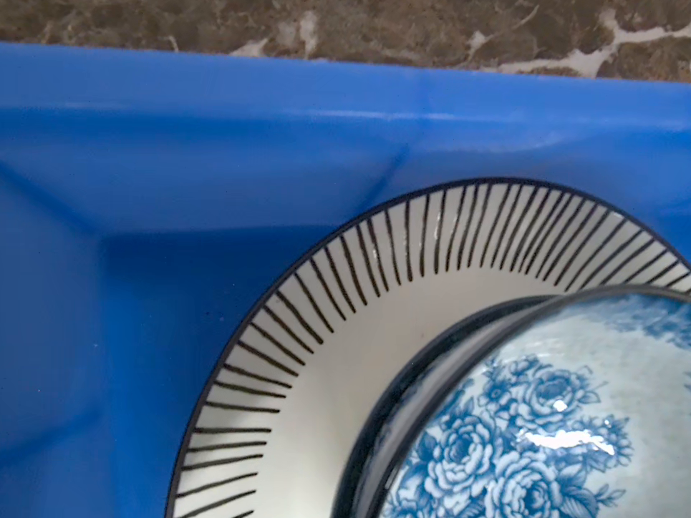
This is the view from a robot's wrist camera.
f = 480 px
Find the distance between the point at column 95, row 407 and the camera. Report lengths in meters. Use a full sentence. Looking through the camera, the point at column 95, row 407 is about 0.162 m away.
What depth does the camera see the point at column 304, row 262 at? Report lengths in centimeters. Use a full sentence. The point at column 304, row 262 is at a depth of 13.2 cm.
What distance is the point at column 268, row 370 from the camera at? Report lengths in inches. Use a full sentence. The point at column 268, row 370 lies at roughly 5.4 in from the camera.
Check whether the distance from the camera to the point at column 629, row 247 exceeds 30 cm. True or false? False
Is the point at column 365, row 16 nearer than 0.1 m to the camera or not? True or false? False
